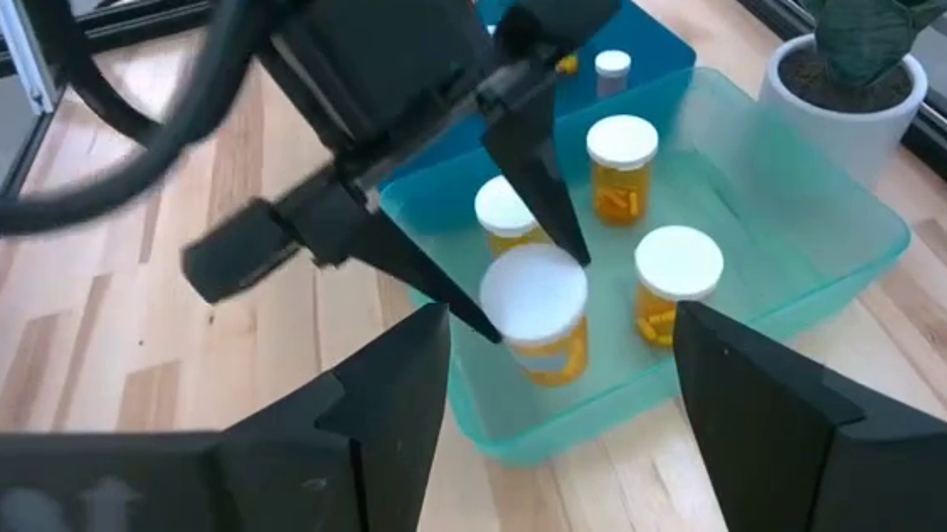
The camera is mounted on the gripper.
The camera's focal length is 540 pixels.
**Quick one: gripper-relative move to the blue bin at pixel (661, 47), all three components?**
11.2cm to the right, 4.3cm up and 36.5cm forward

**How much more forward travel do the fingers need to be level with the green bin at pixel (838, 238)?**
22.2cm

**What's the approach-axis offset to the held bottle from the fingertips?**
9.9cm

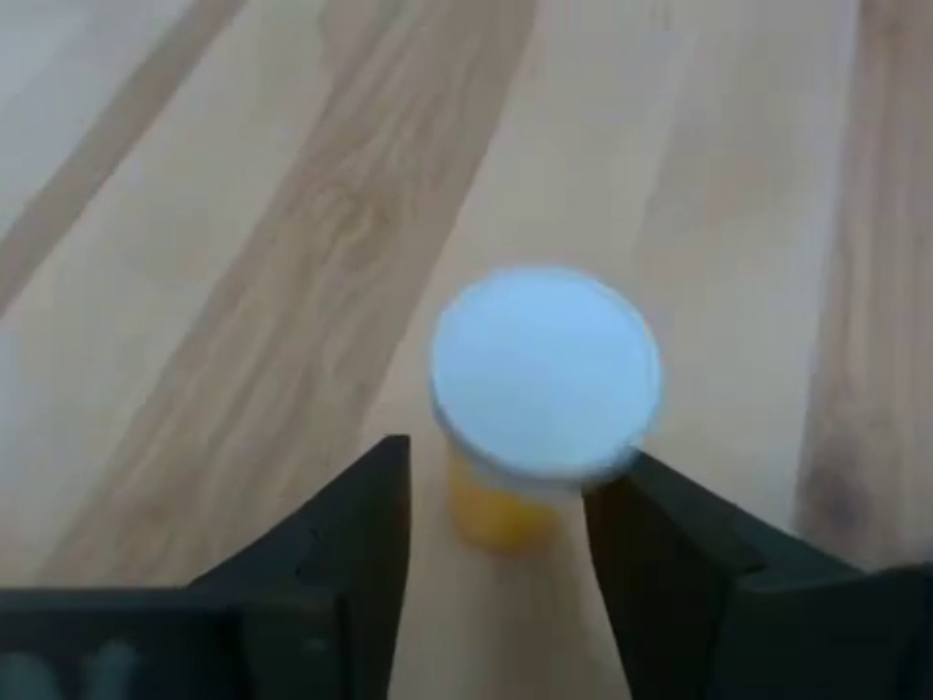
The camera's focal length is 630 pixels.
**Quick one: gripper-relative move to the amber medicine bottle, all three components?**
0.3cm to the right, 2.6cm up and 2.5cm back

